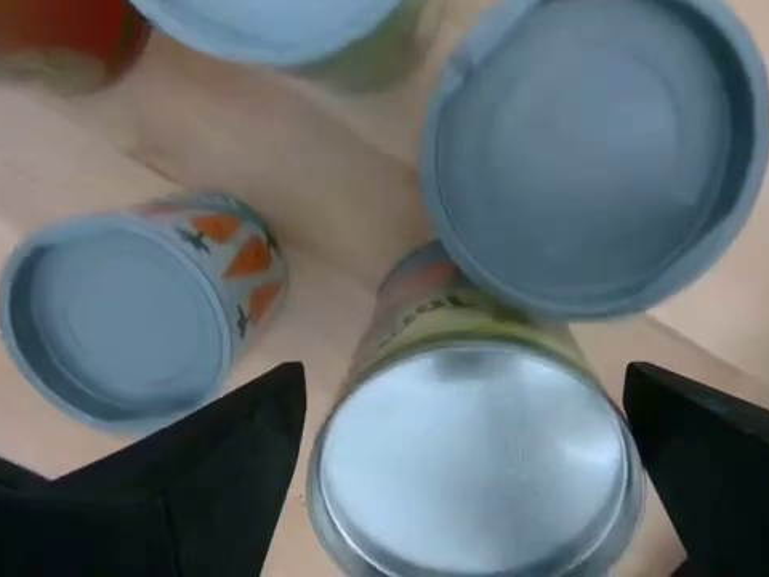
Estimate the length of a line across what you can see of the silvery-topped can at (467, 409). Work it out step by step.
True size ≈ 4.9 cm
Edges: (332, 409), (617, 409)
Size in the image = 617 - 332 = 285 px
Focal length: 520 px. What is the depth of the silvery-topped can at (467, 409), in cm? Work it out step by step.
Distance from the camera = focal length · true size / size in the image = 520 · 4.9 / 285 = 8.9 cm
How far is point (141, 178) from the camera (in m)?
0.182
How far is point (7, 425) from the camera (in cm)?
21.4
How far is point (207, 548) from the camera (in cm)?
6.7
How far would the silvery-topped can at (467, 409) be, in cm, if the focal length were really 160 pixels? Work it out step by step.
Distance from the camera = focal length · true size / size in the image = 160 · 4.9 / 285 = 2.8 cm
